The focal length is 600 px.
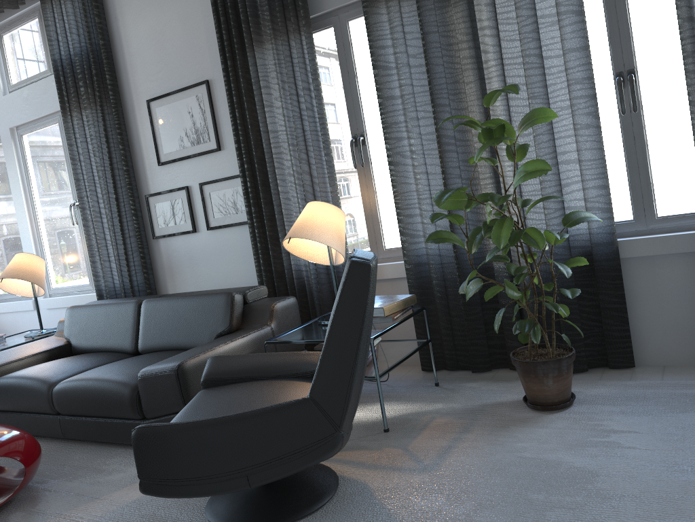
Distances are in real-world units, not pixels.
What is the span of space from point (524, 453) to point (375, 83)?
199cm

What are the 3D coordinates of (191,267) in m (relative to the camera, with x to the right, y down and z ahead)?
(-1.10, 0.22, 4.25)

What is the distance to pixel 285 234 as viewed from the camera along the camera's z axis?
12.1 feet

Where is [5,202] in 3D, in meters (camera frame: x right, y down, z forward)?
(-3.06, -0.31, 5.38)

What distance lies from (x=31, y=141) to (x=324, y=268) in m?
3.13

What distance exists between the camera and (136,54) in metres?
4.24

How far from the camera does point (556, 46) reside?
2804mm

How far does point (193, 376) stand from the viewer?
2603 millimetres

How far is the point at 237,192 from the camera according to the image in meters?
3.92

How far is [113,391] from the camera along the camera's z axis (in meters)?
2.78

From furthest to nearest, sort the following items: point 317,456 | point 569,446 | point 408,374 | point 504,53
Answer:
point 408,374 > point 504,53 > point 569,446 > point 317,456

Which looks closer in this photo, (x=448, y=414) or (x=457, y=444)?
(x=457, y=444)

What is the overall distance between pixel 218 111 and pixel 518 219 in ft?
7.43

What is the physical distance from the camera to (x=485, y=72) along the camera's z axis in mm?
2951

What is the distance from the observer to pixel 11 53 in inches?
199

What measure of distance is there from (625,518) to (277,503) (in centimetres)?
106

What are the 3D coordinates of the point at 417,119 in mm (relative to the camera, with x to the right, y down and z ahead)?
(365, -611, 3129)

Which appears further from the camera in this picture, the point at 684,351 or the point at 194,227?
the point at 194,227

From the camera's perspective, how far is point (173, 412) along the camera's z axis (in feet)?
8.60

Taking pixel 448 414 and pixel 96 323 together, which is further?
pixel 96 323

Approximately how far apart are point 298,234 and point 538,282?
118 centimetres

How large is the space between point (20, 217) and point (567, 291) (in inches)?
183

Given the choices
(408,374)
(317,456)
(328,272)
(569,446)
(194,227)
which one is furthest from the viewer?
(194,227)
